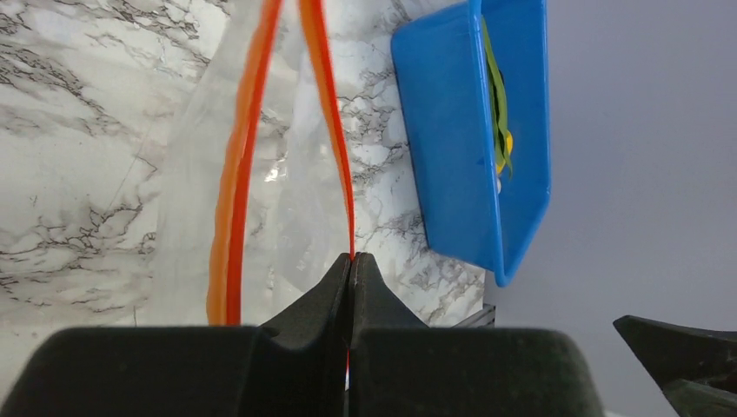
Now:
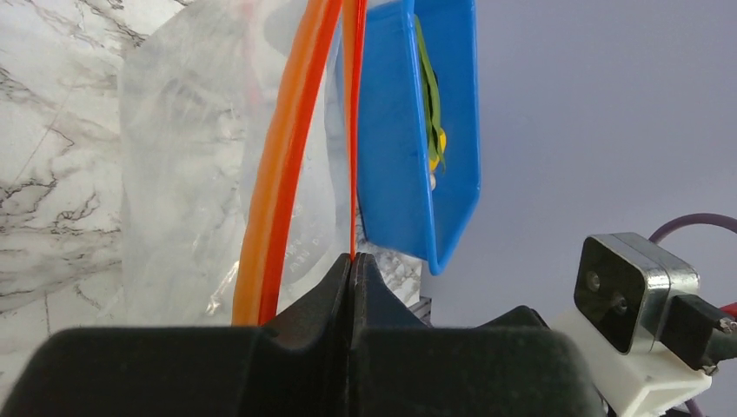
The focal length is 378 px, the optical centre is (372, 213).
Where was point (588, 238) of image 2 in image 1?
moved
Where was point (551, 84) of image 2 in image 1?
[633, 75]
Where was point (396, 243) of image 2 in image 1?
[459, 251]
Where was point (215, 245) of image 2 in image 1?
[282, 259]
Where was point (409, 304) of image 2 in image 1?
[472, 312]
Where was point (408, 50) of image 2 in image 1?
[475, 54]
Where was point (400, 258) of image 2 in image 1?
[462, 265]
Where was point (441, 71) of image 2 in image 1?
[508, 69]
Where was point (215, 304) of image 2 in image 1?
hidden
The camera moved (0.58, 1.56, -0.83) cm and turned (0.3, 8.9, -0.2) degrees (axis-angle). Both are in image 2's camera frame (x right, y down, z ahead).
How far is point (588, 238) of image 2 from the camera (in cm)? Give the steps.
In image 1: it moved, so can't triangulate
Estimated depth ≈ 17.6 cm
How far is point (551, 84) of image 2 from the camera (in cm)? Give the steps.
In image 1: (633, 75)
Lens distortion: small
Without the rotation = (633, 75) rotated by (-0.3, -8.9, 0.2) degrees = (554, 90)
Parallax in y = 90 - 84 = 6 px, too small to triangulate
Estimated depth ≈ 79.2 cm
